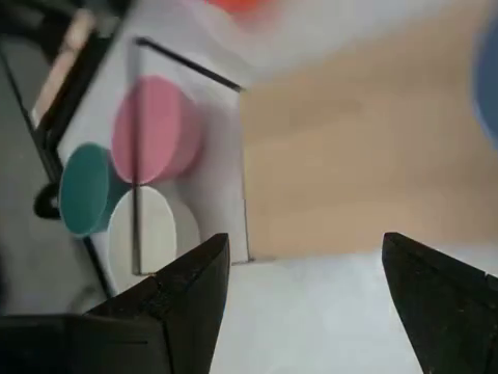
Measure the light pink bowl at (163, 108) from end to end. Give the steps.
Real size ≈ 14.5 cm
Edge pixels: (157, 76), (157, 180)
Size in the image = 180 - 76 = 104 px
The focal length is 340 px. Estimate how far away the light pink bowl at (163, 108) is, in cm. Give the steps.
Depth = focal length · real size / size in the image = 340 · 14.5 / 104 = 47.4 cm
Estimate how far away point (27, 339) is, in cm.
3.5
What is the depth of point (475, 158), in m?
0.254
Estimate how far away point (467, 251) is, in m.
0.250
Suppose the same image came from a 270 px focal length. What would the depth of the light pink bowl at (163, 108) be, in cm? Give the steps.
Depth = focal length · real size / size in the image = 270 · 14.5 / 104 = 37.6 cm
